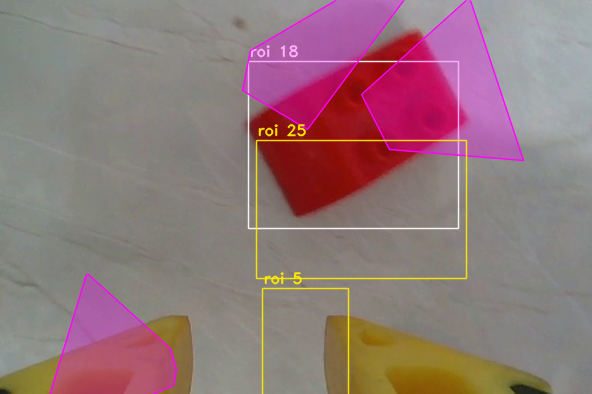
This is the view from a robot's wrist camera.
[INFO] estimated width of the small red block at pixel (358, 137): 3 centimetres
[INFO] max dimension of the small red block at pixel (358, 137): 6 centimetres
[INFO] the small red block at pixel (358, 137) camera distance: 12 centimetres
